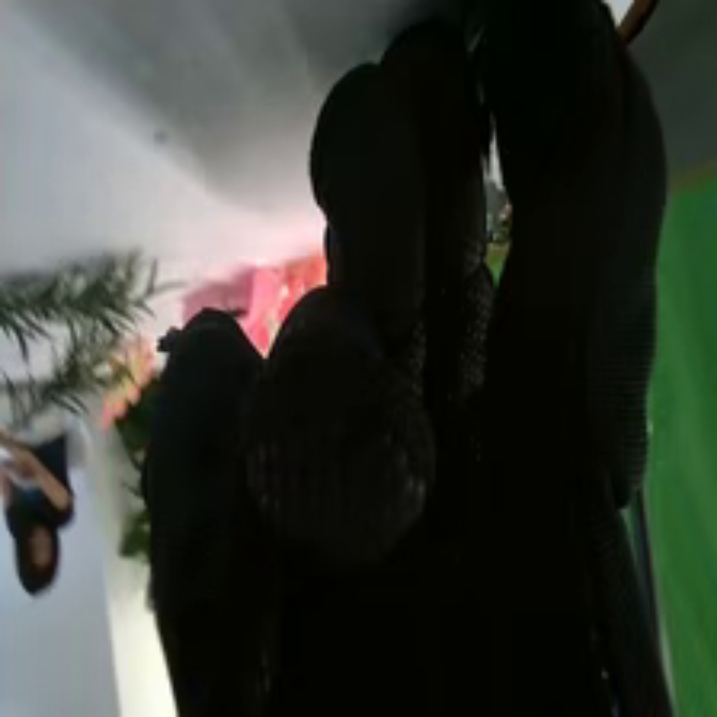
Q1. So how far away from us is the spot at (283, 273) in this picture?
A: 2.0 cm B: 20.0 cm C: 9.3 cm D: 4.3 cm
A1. B

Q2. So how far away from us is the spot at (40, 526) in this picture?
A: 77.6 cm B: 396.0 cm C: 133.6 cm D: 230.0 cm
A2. D

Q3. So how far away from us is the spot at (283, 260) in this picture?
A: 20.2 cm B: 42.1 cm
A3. A

